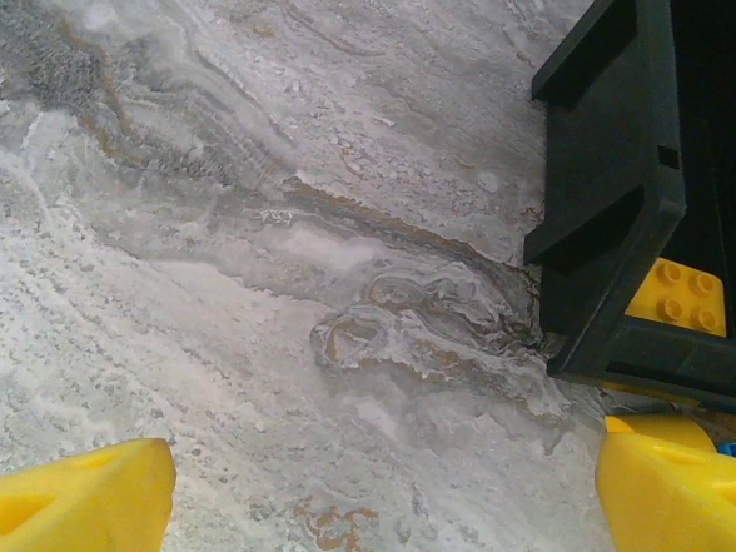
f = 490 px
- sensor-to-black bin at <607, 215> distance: 15.9 centimeters
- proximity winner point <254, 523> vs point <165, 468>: point <165, 468>
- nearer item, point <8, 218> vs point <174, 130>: point <8, 218>
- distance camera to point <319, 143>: 20.7 centimeters
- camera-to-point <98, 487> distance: 7.2 centimeters
